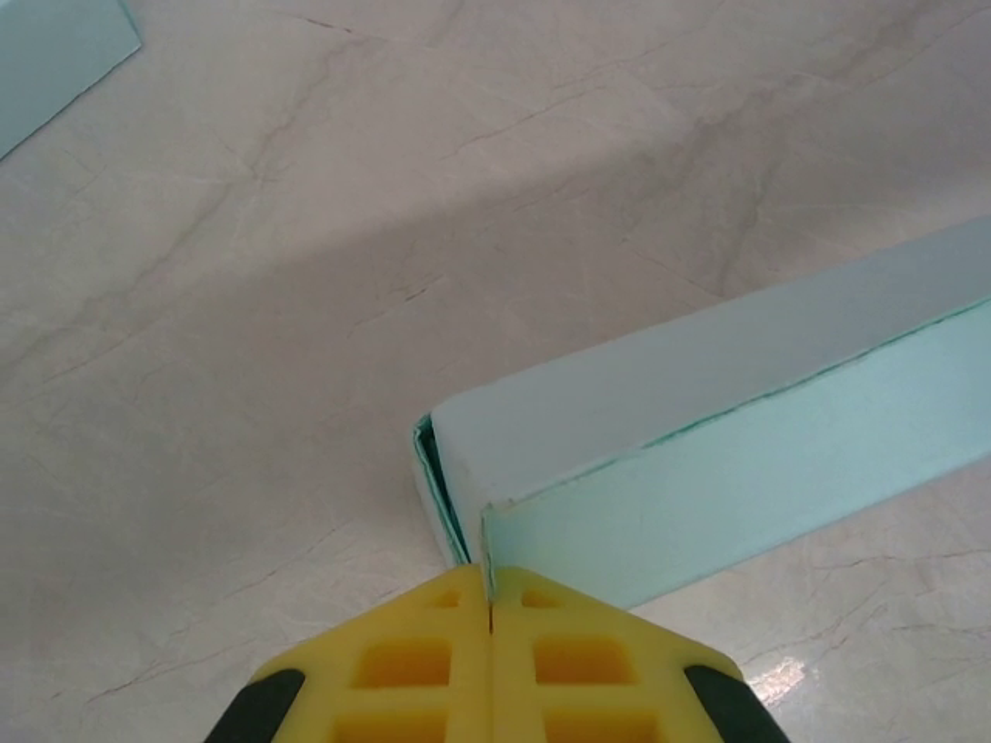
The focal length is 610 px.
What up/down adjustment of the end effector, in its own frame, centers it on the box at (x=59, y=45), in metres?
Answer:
0.082 m up
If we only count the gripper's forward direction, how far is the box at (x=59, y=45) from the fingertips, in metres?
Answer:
0.154 m
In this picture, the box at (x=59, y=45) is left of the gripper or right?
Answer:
Left
